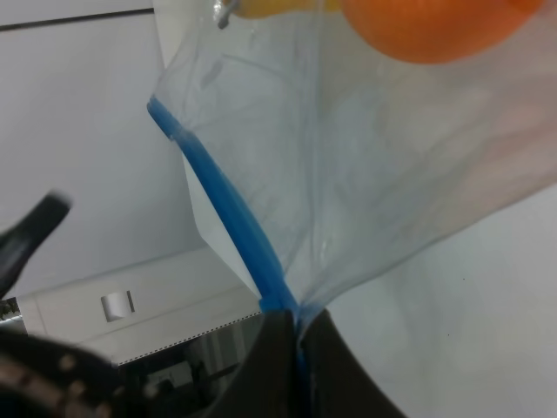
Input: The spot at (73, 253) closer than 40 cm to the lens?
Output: No.
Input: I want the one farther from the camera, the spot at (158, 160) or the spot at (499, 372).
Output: spot at (158, 160)
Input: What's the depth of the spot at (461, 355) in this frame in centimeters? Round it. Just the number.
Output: 25
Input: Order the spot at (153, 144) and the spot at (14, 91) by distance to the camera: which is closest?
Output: spot at (14, 91)
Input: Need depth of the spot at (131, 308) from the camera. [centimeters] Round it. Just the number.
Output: 127
